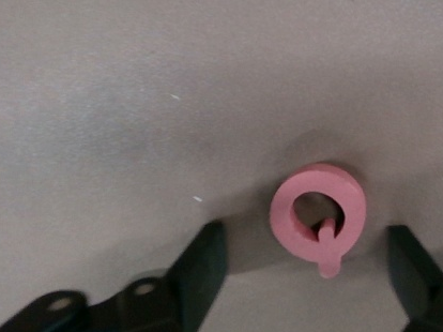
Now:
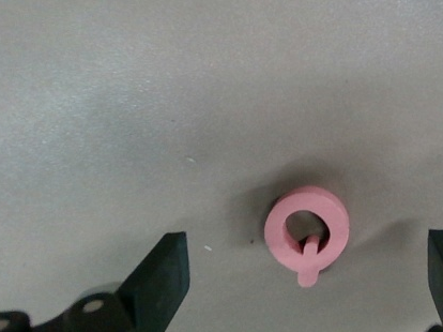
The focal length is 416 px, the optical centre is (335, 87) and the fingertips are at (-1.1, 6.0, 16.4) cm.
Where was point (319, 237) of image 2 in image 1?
[334, 220]
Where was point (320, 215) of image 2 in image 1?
[331, 195]
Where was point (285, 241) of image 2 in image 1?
[295, 230]
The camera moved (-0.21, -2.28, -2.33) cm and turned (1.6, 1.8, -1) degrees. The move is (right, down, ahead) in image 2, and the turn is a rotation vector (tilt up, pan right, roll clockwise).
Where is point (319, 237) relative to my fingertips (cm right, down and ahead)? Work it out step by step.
Same point in image 1: (334, 220)
Lens distortion: small
With the camera's turn undone = (334, 220) rotated by (-1.6, -1.8, 1) degrees = (318, 233)
Parallax in y = 233 - 237 = -4 px, too small to triangulate
Depth by eye ≈ 16.6 cm
Right of the camera = (x - centre x) * depth / focal length = (319 - 335) * 16.6 / 416 = -0.6 cm
Down from the camera = (y - centre y) * depth / focal length = (237 - 87) * 16.6 / 416 = 6.0 cm
From the fingertips = (right, down, depth) - fingertips = (-0.6, 6.0, 16.6) - (-1.1, 6.0, 16.4) = (0.5, 0.0, 0.2) cm
Would closing now pinch that exact spot? yes
